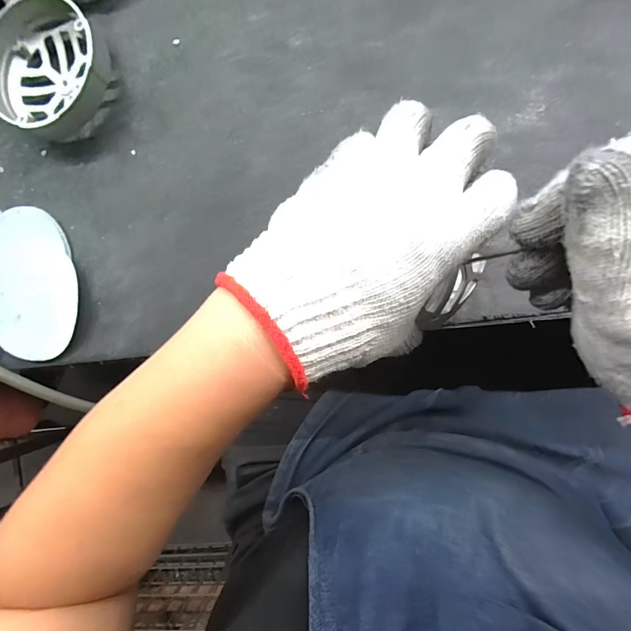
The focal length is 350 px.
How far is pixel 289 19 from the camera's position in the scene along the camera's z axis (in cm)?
34.5

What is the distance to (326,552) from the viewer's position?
0.657 ft

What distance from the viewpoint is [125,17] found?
382 mm

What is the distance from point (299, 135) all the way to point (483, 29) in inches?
6.78

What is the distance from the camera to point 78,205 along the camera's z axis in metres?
0.372

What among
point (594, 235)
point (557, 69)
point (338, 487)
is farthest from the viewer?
point (557, 69)

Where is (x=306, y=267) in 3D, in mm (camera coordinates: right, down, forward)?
(-4, -21, 165)

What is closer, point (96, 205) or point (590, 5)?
point (590, 5)

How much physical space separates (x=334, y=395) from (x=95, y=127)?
38.2cm

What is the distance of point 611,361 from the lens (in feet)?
0.514

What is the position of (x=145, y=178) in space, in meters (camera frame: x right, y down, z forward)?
(-0.169, -0.133, 0.359)

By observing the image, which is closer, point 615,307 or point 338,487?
point 615,307

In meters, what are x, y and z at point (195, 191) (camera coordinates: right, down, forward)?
(-0.116, -0.117, 0.348)

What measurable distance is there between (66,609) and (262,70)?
1.408 feet

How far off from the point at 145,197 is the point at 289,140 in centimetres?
15.2

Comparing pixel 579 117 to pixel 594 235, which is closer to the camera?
pixel 594 235

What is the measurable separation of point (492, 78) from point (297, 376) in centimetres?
31.1

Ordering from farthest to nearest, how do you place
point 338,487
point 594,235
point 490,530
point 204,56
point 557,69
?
point 204,56 > point 557,69 > point 338,487 > point 490,530 > point 594,235

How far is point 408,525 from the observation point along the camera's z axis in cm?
20.4

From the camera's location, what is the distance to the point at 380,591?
167 mm

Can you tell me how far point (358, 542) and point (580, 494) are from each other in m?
0.224

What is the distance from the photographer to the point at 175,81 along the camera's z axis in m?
0.364

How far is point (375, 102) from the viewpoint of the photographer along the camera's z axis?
0.326 m
